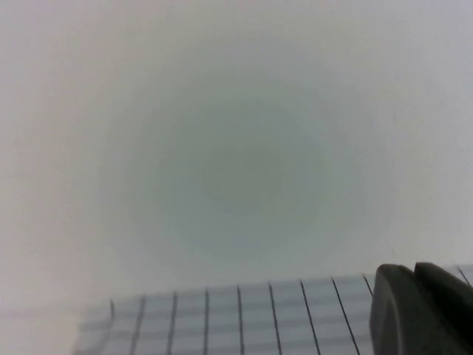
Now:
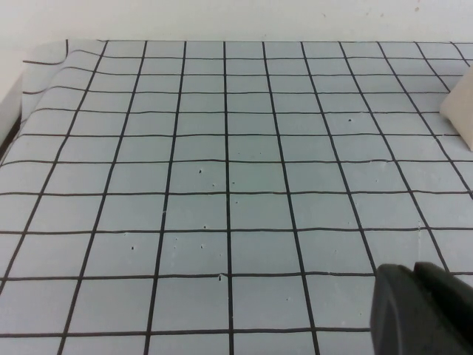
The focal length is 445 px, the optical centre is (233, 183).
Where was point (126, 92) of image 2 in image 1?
out of view
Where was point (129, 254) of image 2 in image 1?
out of view
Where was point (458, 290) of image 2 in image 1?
on the gripper
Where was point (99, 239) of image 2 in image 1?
out of view
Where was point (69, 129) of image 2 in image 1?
out of view
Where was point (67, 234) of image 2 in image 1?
out of view
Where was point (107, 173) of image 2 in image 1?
out of view
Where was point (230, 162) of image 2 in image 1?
out of view
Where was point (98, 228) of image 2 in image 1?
out of view
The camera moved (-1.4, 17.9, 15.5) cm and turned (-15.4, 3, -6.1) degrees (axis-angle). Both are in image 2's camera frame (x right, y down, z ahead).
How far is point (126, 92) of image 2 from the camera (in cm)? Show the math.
Match in image 1: out of view, so can't triangulate
Depth ≈ 48.3 cm
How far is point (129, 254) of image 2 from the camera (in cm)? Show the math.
Match in image 1: out of view, so can't triangulate
Depth ≈ 31.2 cm
